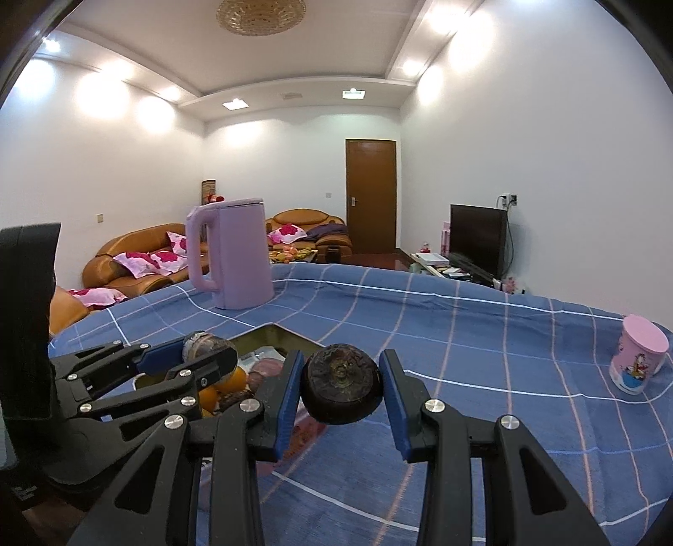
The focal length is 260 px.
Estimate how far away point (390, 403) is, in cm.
8.9
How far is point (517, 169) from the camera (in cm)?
121.3
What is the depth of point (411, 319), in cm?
40.6
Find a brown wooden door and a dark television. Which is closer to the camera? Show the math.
Brown wooden door: pixel (370, 195), depth ~ 420.4 cm
Dark television: pixel (477, 237), depth ~ 161.5 cm
Depths: 161.5 < 420.4
Answer: dark television
